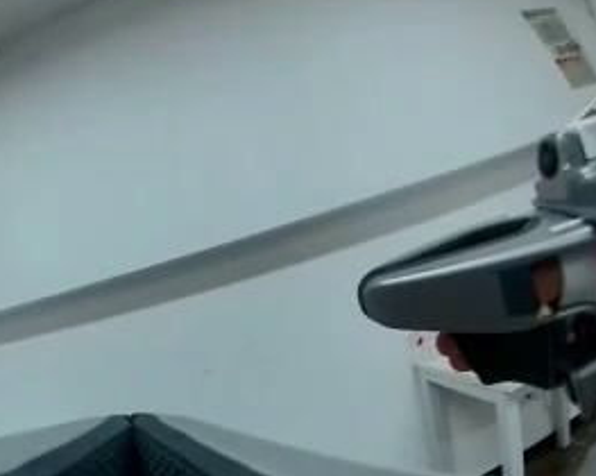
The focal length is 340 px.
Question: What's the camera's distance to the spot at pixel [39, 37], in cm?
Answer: 143.3cm.

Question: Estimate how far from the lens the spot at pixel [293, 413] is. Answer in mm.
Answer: 1449mm.

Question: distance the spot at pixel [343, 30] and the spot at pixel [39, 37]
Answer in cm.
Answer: 168.7cm.

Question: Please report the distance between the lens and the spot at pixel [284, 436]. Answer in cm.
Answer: 142.1cm.

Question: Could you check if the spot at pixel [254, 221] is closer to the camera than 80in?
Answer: Yes.

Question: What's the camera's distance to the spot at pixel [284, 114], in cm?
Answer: 156.9cm.

